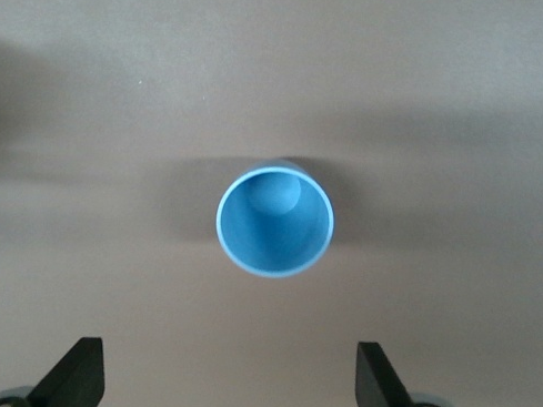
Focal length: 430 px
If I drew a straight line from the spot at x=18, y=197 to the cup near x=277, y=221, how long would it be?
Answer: Approx. 242 mm.
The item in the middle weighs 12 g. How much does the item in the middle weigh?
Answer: It weighs 12 g.
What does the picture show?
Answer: A blue cup sits on a plain greyish surface, seen from above, with two dark gripper fingers at the bottom edge.
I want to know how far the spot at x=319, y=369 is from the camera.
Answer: Approx. 441 mm.
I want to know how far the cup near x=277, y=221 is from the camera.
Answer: Approx. 394 mm.
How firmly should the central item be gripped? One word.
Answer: Gently
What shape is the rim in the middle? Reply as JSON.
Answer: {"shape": "round"}
